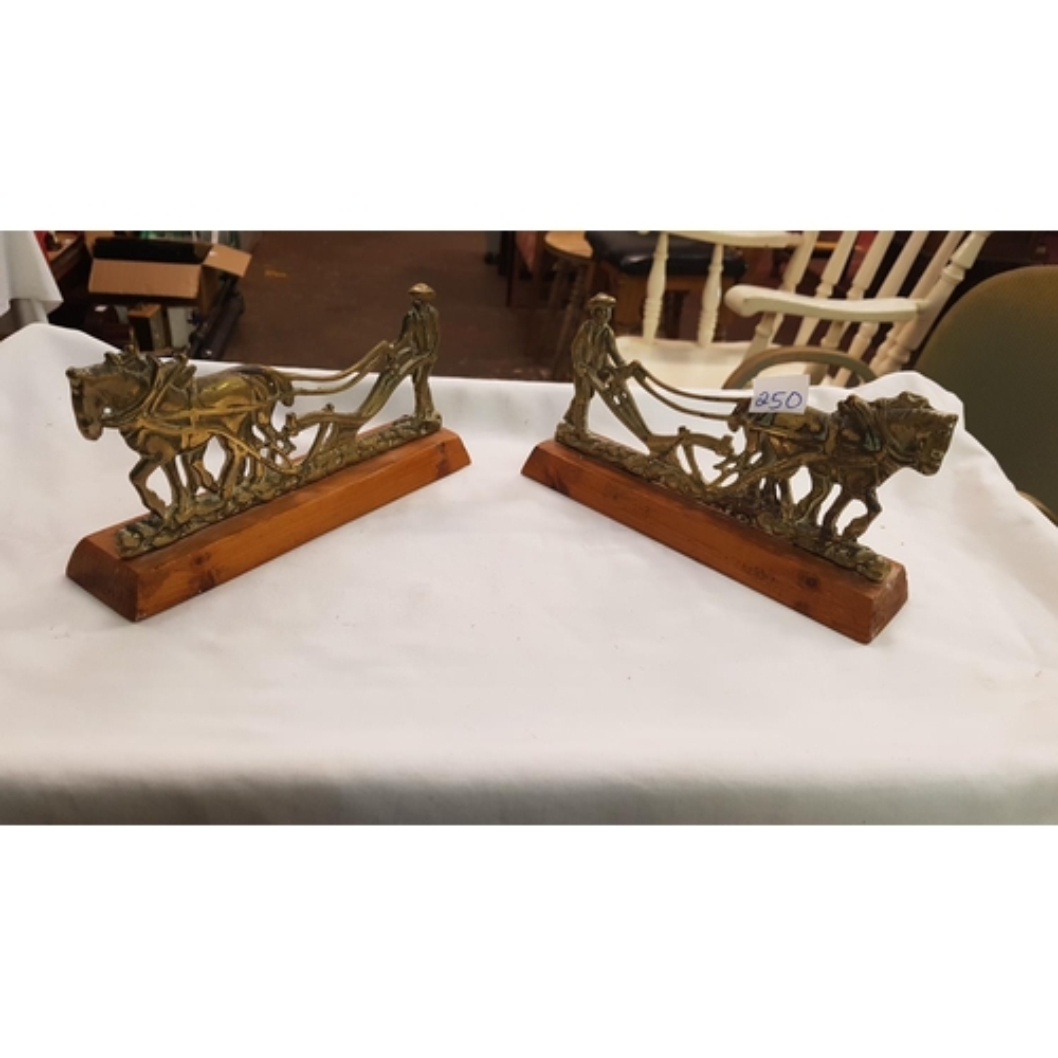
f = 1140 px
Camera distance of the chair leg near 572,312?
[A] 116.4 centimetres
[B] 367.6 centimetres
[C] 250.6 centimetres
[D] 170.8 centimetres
[C] 250.6 centimetres
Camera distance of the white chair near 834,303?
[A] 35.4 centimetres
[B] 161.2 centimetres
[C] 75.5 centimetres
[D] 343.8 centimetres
[B] 161.2 centimetres
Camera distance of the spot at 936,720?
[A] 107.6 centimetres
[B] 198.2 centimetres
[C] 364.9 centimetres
[A] 107.6 centimetres
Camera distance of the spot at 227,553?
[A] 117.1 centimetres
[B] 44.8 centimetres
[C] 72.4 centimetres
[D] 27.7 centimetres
[A] 117.1 centimetres
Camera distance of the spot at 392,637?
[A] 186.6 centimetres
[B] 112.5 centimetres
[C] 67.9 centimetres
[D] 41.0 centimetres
[B] 112.5 centimetres
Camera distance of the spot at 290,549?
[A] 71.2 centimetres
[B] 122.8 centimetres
[B] 122.8 centimetres
